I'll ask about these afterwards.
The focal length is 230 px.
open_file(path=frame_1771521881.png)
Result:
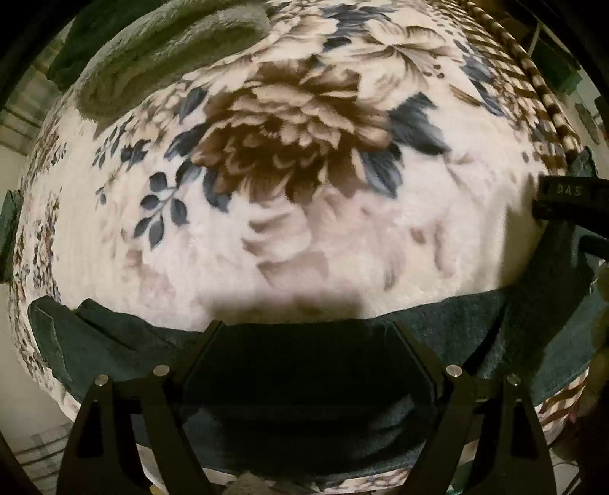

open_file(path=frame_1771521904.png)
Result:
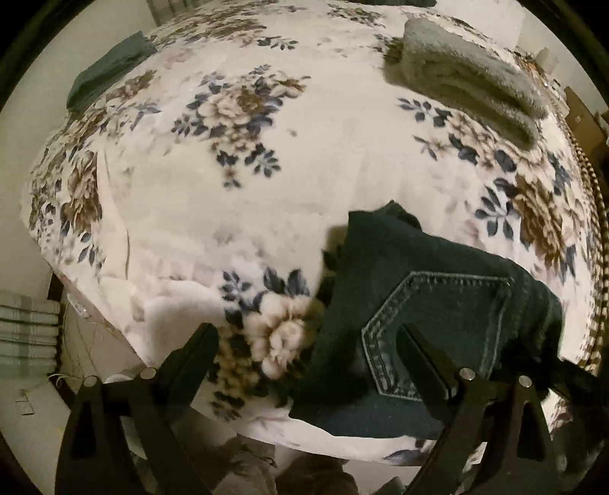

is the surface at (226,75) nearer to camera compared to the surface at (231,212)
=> No
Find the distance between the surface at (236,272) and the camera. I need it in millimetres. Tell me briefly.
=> Maybe 225 millimetres.
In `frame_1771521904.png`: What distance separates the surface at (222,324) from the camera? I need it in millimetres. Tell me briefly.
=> Around 225 millimetres.
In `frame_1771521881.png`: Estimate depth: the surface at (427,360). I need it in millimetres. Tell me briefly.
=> 78 millimetres.
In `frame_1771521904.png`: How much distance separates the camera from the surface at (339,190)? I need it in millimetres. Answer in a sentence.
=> Its depth is about 226 millimetres.
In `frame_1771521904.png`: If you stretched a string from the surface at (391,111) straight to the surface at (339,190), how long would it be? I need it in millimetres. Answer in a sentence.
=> That's roughly 154 millimetres.
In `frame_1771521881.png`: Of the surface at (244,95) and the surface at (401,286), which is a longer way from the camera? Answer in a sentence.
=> The surface at (244,95), it's more distant.
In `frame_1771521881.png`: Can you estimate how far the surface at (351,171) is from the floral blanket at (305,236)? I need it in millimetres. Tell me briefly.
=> Roughly 52 millimetres.
